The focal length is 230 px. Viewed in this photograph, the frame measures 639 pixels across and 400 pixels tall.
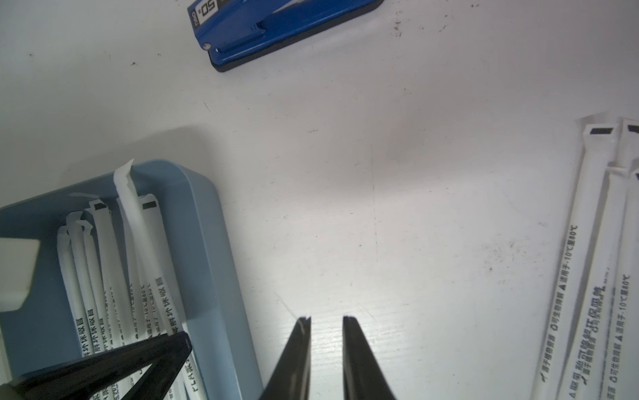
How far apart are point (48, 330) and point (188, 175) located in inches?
7.75

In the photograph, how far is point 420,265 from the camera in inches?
7.17

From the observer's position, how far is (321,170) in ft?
0.62

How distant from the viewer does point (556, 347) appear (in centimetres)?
17.3

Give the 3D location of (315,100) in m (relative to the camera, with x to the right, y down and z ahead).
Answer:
(-0.004, -0.076, 0.188)

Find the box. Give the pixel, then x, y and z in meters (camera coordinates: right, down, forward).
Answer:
(213,244), at (-0.082, 0.032, 0.177)

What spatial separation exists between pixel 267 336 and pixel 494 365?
0.18 metres

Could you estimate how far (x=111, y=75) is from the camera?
0.21 meters

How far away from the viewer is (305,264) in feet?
0.63

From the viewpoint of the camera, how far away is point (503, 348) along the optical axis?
0.18 meters

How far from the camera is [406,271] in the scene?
0.18 metres

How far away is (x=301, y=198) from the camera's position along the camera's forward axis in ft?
0.62

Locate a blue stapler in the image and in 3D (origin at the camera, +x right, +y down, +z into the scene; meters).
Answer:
(276, 25), at (-0.034, -0.129, 0.181)

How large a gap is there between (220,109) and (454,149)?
0.19m

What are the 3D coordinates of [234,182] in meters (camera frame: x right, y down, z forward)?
(-0.073, -0.014, 0.196)

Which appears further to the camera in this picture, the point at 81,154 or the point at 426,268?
the point at 81,154

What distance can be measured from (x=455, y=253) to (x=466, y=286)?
0.03 meters

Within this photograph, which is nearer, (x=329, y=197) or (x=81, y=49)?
(x=329, y=197)
